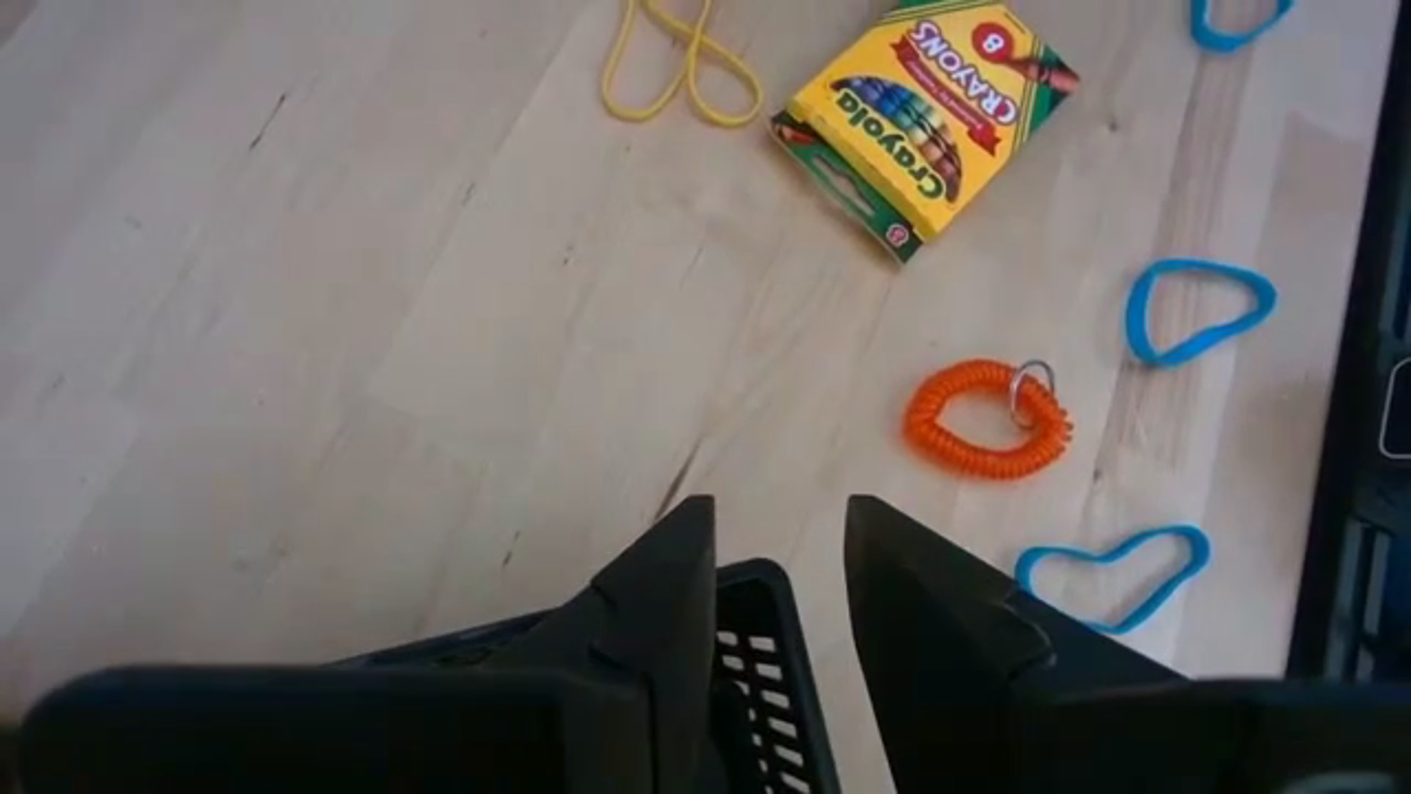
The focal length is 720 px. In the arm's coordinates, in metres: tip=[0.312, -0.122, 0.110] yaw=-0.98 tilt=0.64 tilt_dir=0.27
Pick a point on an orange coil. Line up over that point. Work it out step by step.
Orange coil: pixel (977, 376)
Where the gripper would land: (659, 560)
Error right in the picture ≈ 0.108 m
Error up in the picture ≈ 0.062 m
Picture right, in the arm's axes = (cos(yaw), sin(yaw)) = (cos(-0.98), sin(-0.98)) = (0.557, -0.830)
Picture up, in the arm's axes = (-sin(yaw), cos(yaw)) = (0.830, 0.557)
Move = error right × picture right + error up × picture up = 0.108 × (0.557, -0.830) + 0.062 × (0.830, 0.557) = (0.112, -0.055) m
Goal = tip + move = (0.312, -0.122) + (0.112, -0.055) = (0.424, -0.177) m
Length of the move = √(0.112² + (-0.055)²) = 0.125 m
Already lined up (within 0.02 m)? 0.125 ≥ 0.02, so no
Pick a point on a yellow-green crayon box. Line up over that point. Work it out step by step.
Yellow-green crayon box: pixel (929, 102)
Where the gripper would land: (659, 560)
Error right in the picture ≈ 0.093 m
Error up in the picture ≈ 0.164 m
Picture right, in the arm's axes = (cos(yaw), sin(yaw)) = (cos(-0.98), sin(-0.98)) = (0.557, -0.830)
Picture up, in the arm's axes = (-sin(yaw), cos(yaw)) = (0.830, 0.557)
Move = error right × picture right + error up × picture up = 0.093 × (0.557, -0.830) + 0.164 × (0.830, 0.557) = (0.188, 0.014) m
Goal = tip + move = (0.312, -0.122) + (0.188, 0.014) = (0.500, -0.108) m
Length of the move = √(0.188² + 0.014²) = 0.189 m
Already lined up (within 0.02 m)? 0.189 ≥ 0.02, so no
